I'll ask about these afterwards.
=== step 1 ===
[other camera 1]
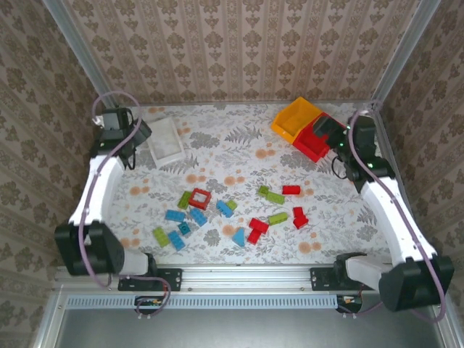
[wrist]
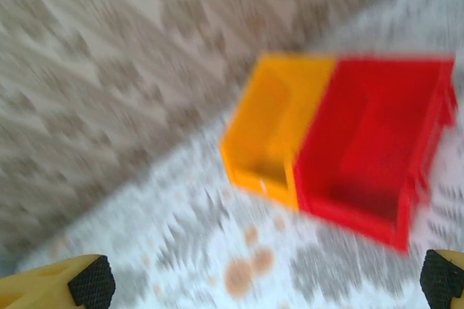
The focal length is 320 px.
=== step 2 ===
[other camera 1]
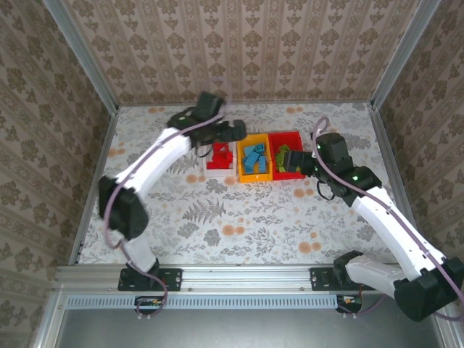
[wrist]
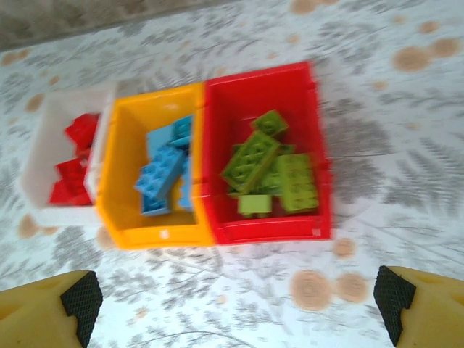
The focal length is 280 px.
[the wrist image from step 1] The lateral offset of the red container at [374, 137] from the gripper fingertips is 0.135 m to the right.
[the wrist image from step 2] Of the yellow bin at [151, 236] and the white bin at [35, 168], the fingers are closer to the yellow bin.
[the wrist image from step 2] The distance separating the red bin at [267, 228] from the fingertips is 0.191 m.
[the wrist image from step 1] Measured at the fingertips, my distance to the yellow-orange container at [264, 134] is 0.371 m.
